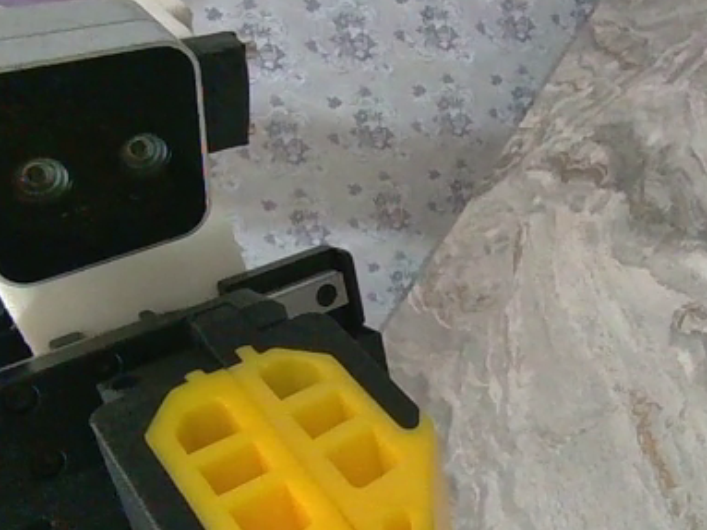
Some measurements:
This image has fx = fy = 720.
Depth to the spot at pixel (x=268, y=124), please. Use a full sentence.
The image puts the spot at pixel (x=268, y=124) at a depth of 68.4 cm.
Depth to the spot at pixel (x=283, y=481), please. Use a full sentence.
The image puts the spot at pixel (x=283, y=481) at a depth of 11.2 cm.
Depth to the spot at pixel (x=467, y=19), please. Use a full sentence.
The image puts the spot at pixel (x=467, y=19) at a depth of 70.5 cm.
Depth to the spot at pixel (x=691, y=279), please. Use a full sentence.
The image puts the spot at pixel (x=691, y=279) at a depth of 43.1 cm.
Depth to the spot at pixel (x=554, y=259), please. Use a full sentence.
The image puts the spot at pixel (x=554, y=259) at a depth of 54.9 cm.
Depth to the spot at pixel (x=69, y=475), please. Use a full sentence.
The image puts the spot at pixel (x=69, y=475) at a depth of 14.5 cm.
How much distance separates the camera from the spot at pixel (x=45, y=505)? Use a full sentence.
The camera is separated from the spot at pixel (x=45, y=505) by 14.4 cm.
